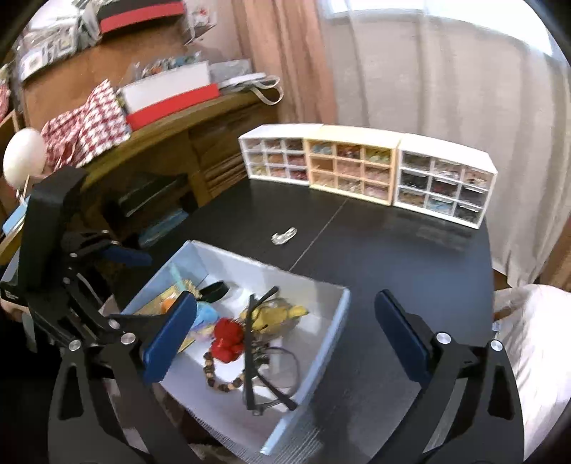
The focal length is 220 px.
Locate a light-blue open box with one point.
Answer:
(321, 343)

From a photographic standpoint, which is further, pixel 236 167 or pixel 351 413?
pixel 236 167

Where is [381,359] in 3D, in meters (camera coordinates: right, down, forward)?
(0.099, 0.134, 0.184)

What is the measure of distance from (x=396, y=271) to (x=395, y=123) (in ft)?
2.41

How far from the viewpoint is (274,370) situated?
0.20 m

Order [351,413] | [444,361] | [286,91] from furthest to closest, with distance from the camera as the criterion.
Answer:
[286,91] → [351,413] → [444,361]

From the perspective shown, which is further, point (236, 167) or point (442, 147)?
point (236, 167)

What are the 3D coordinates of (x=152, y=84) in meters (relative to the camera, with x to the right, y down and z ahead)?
(-0.309, -0.339, 0.354)

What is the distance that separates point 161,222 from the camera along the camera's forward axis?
0.59m

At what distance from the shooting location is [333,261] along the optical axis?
0.30 meters

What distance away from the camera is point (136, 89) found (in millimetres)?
331

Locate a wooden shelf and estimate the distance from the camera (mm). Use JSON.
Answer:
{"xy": [171, 132], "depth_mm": 408}

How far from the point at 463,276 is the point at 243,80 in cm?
73.6

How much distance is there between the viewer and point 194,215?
0.47m

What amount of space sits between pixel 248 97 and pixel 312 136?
1.108ft

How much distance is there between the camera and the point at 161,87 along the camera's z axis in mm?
375

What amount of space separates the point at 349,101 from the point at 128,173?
87.1cm

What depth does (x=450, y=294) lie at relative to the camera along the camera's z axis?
0.714ft

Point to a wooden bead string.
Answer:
[216,385]

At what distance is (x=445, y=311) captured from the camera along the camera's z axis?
7.98 inches
